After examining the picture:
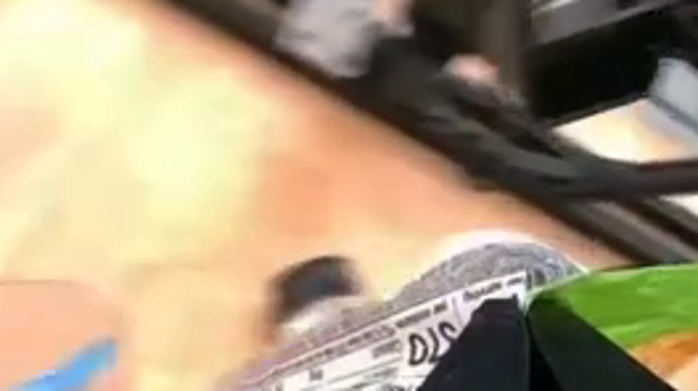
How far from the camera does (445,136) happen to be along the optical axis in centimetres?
59.5

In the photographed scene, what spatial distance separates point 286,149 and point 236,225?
0.237ft

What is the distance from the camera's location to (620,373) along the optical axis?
80 mm

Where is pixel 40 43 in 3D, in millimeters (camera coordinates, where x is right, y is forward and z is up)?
(-168, 489, 84)

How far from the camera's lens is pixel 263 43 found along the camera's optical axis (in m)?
0.566

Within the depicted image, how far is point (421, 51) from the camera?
0.589 meters

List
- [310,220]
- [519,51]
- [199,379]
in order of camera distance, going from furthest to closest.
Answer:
[310,220] > [199,379] > [519,51]

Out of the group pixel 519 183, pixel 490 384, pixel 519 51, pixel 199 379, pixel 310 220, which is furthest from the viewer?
pixel 519 183

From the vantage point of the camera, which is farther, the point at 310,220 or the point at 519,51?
the point at 310,220

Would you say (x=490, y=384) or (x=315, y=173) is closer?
(x=490, y=384)

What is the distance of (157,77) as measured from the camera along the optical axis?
0.517 metres

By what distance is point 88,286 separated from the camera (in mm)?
423

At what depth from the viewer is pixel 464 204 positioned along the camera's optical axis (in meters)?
0.591

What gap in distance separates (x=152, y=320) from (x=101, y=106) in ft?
0.427

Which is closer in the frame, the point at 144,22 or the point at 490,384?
the point at 490,384

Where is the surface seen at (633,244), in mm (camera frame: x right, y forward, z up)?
(219, 641, -38)

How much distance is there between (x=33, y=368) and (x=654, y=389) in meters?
0.359

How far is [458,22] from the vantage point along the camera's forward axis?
1.826 feet

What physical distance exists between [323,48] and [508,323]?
490 mm

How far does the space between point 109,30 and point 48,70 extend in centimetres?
5.2

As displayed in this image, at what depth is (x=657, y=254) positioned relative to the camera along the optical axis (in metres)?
0.647

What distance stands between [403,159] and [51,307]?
0.845 feet

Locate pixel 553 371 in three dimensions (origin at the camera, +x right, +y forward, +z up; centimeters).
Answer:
(2.0, 8.3, -1.7)
